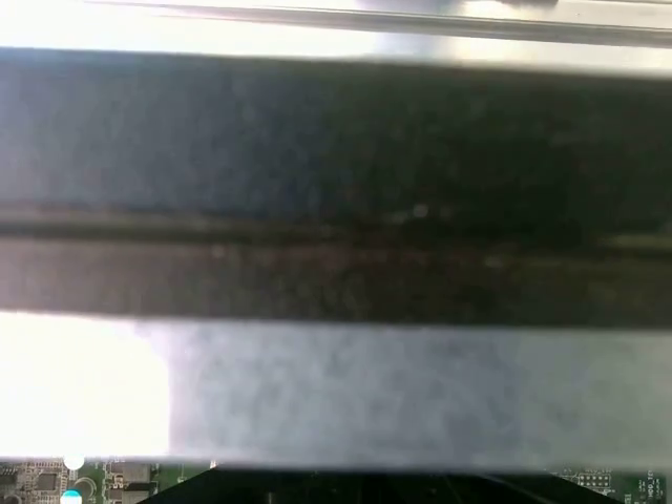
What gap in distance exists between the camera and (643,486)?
168 mm

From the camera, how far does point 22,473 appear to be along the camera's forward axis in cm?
16.1

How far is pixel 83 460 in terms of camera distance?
6.27 inches

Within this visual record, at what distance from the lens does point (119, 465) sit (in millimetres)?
161
